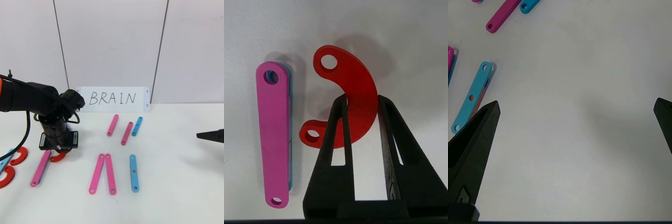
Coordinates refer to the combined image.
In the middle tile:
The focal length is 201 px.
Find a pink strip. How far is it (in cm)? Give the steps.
Position in the image: (273, 133)
Endpoints: (260, 135), (288, 134)
Size in the image = sqrt((288 - 260)^2 + (135 - 134)^2) = 28 px
True size ≈ 2.1 cm
Depth = focal length * true size / size in the image = 201 * 2.1 / 28 = 15.1 cm
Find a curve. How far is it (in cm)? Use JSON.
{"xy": [354, 93], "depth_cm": 12.1}
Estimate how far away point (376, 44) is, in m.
0.124
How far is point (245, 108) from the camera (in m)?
0.149
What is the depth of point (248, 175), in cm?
17.9
